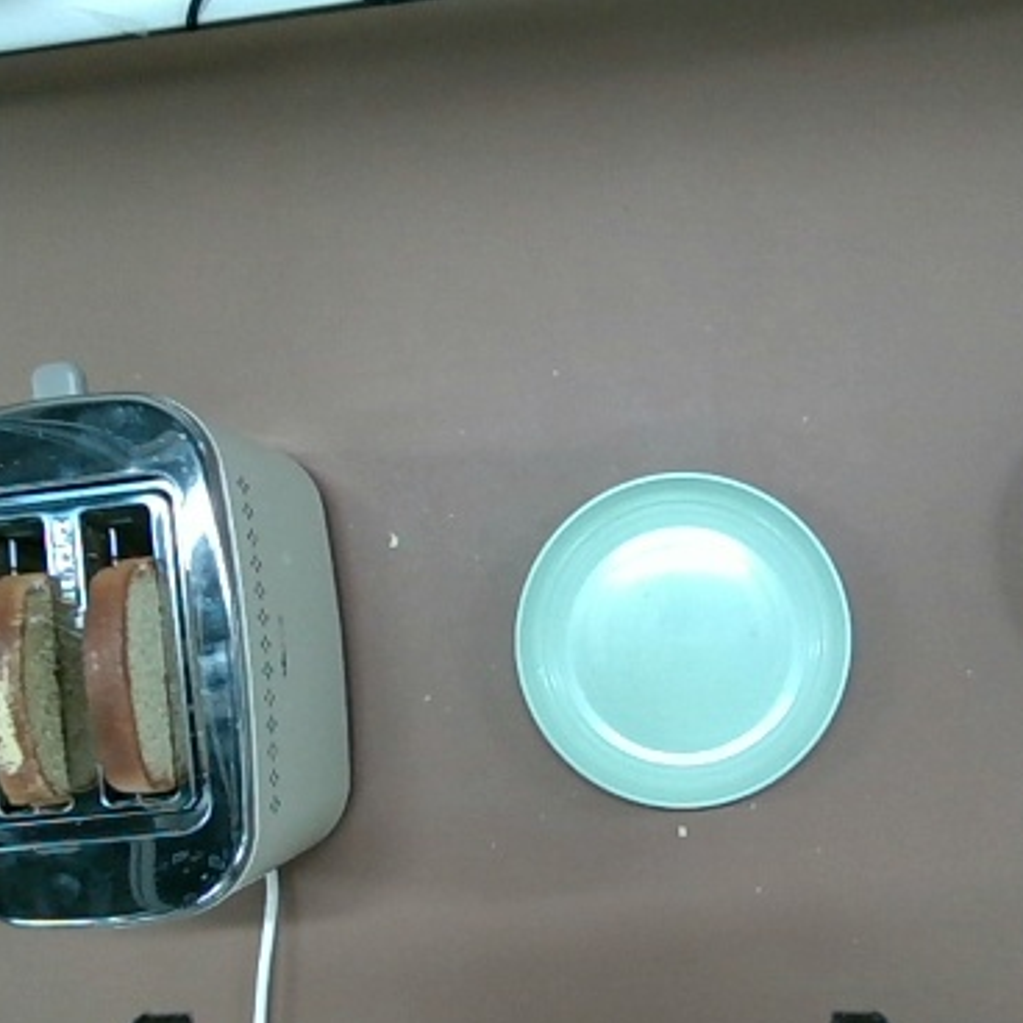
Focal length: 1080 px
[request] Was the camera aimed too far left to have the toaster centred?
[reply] no
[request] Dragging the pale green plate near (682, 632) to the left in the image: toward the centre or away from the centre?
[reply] toward the centre
